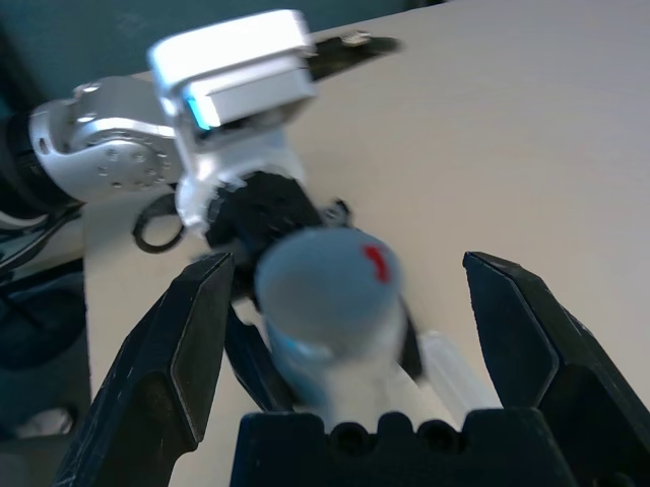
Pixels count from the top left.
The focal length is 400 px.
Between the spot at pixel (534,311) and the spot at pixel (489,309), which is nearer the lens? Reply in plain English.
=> The spot at pixel (534,311) is nearer.
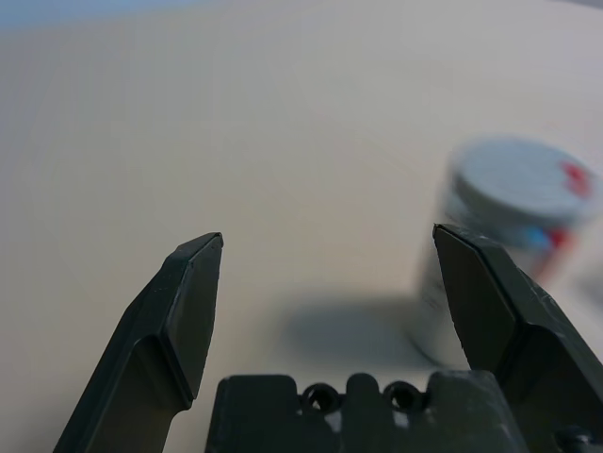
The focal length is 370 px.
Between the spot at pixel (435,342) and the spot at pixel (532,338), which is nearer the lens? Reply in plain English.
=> The spot at pixel (532,338) is nearer.
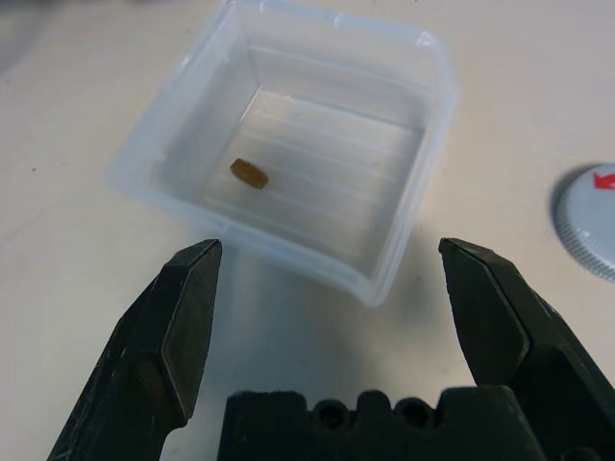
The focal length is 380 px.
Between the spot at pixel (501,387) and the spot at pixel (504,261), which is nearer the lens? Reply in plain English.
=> The spot at pixel (501,387) is nearer.
